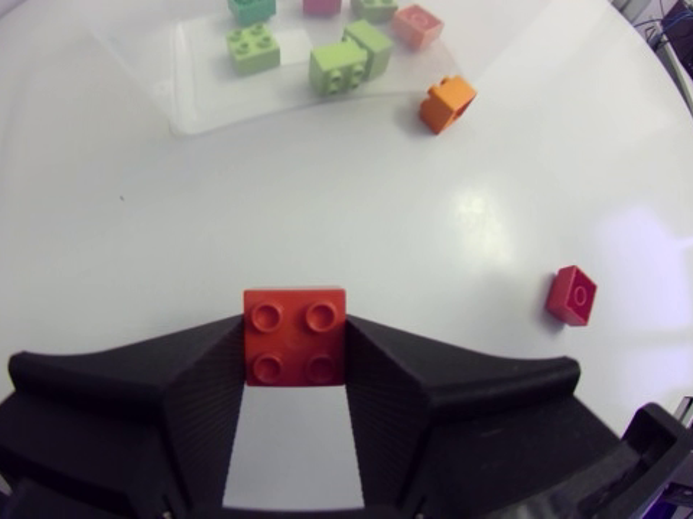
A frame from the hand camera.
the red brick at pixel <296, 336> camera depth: 96 mm.
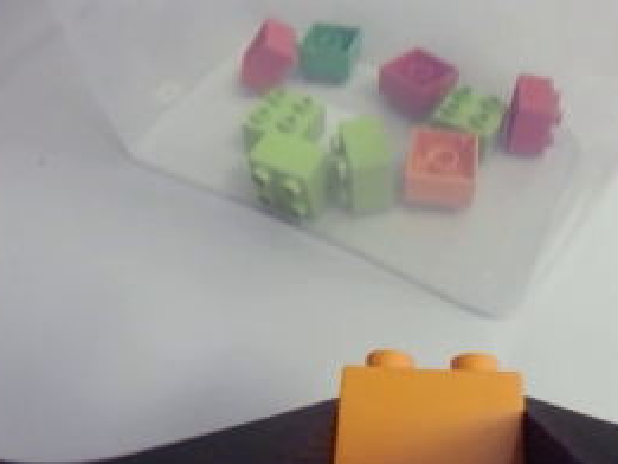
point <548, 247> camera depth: 157 mm.
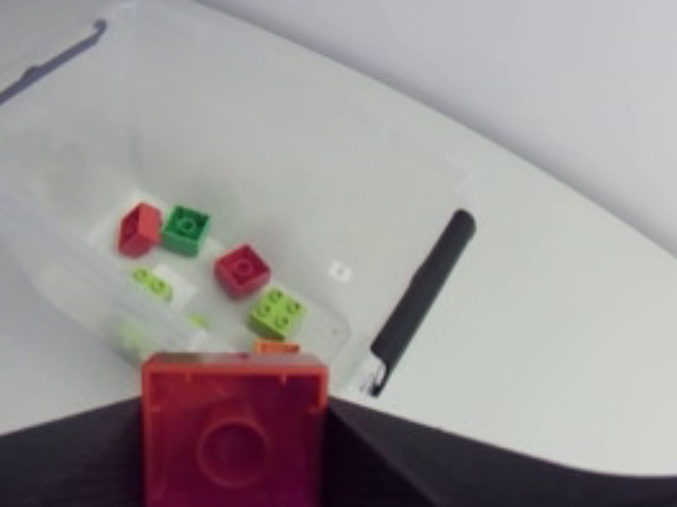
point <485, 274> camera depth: 531 mm.
